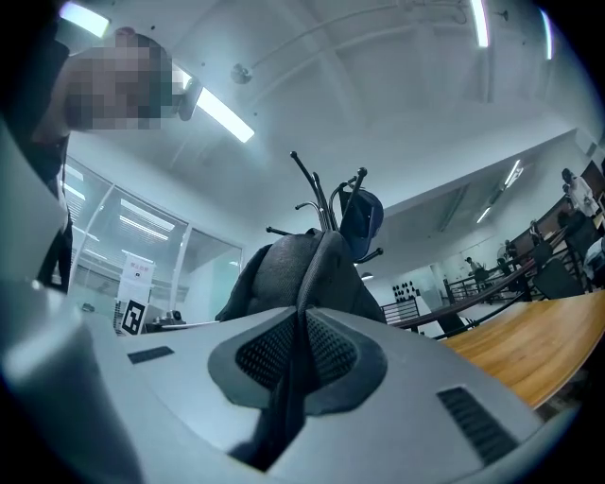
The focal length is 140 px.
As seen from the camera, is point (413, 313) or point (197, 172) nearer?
point (197, 172)

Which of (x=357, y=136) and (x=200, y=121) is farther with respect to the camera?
(x=357, y=136)

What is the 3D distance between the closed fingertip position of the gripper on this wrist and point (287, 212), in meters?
2.38

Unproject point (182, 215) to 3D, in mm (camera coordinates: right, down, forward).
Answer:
(-1603, -292, 1571)

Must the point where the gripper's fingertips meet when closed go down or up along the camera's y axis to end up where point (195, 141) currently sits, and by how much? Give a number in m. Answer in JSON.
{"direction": "up", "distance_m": 1.404}

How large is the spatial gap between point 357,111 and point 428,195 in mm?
1690

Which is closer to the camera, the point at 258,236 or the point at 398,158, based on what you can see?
the point at 398,158

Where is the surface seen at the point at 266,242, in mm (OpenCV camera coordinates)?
(-641, 94, 2424)

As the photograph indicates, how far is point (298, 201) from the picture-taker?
2.38 m

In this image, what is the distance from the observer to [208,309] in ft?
5.85

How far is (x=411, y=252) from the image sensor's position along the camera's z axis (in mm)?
4815

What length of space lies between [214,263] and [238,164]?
1.66m

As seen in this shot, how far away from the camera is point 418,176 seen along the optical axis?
1.38 metres

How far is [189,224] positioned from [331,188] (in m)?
2.05

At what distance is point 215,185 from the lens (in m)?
2.14

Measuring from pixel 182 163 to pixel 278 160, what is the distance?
153.0cm

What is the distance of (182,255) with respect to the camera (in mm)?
1433

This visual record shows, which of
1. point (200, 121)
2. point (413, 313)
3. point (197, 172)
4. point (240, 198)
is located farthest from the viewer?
point (413, 313)

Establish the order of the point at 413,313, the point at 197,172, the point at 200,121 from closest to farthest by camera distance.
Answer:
the point at 200,121 < the point at 197,172 < the point at 413,313

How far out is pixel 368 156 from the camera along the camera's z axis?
1.92 m

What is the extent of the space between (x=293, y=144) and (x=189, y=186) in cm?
176.9

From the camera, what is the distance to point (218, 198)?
2.19m

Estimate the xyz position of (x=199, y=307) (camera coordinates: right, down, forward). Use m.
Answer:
(-1.491, 1.022, 1.684)

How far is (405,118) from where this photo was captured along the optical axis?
1.73 metres

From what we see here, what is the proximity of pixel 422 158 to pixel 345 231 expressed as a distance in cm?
203.2

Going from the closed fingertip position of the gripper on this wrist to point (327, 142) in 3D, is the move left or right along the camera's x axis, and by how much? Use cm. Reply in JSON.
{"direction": "right", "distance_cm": 42.1}

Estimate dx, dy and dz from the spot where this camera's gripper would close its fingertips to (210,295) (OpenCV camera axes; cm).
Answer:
(-141.3, 84.1, 177.4)
